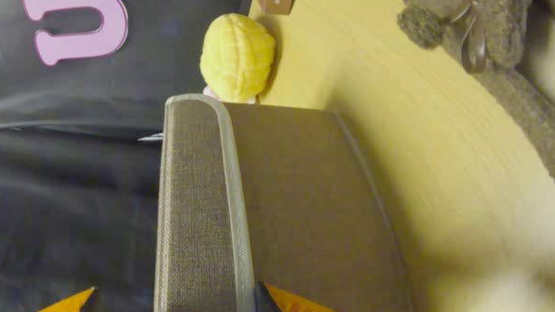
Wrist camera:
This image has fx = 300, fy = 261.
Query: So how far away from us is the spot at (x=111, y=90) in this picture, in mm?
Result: It's roughly 891 mm from the lens.
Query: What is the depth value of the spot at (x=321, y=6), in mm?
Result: 333 mm or so.
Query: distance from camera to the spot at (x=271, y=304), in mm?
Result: Its depth is about 124 mm.
